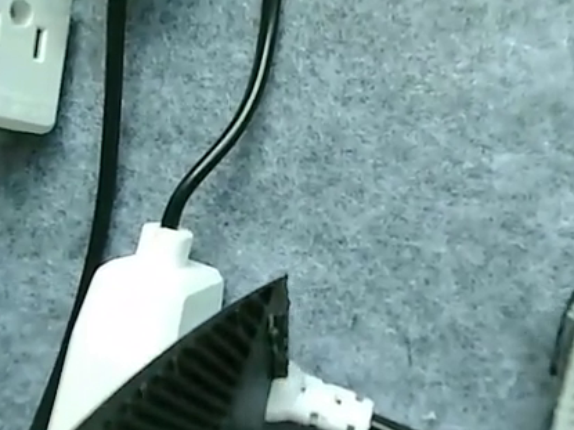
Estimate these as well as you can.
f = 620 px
Prompt: From this vantage point, how far off is the spot at (x=303, y=115) (millimeters)?
Response: 134 mm

Prompt: Let me know the depth of the spot at (x=293, y=111). (Unit: millimeters)
Response: 134 mm

Prompt: the depth at the spot at (x=111, y=143) (millimeters)?
Response: 141 mm

Prompt: Work out how far the spot at (x=327, y=398) is from the camera's viewpoint. (Unit: millimeters)
Response: 118 mm

Prompt: How far off is the spot at (x=219, y=304) from whoever took this picture (millimeters)?
Response: 136 mm

Prompt: what depth is the spot at (x=490, y=296) at
(Unit: millimeters)
Response: 123 mm

Prompt: For this image, determine the depth of the spot at (x=316, y=273). (Unit: millimeters)
Response: 134 mm

Prompt: Length of the straight line joining the spot at (x=316, y=273) and the spot at (x=303, y=115) (millimeters)?
Response: 34 mm

